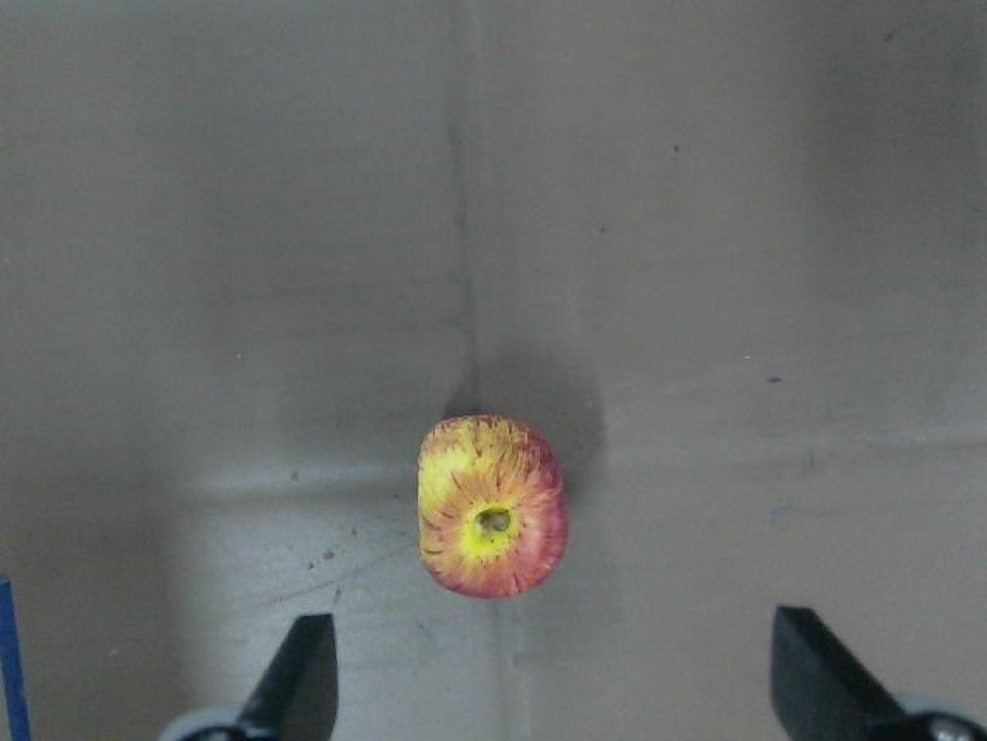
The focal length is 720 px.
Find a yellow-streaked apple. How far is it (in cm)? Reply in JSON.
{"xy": [491, 494], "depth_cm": 25.4}
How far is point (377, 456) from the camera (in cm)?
31.9
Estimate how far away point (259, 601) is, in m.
0.325
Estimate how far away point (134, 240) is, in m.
0.311
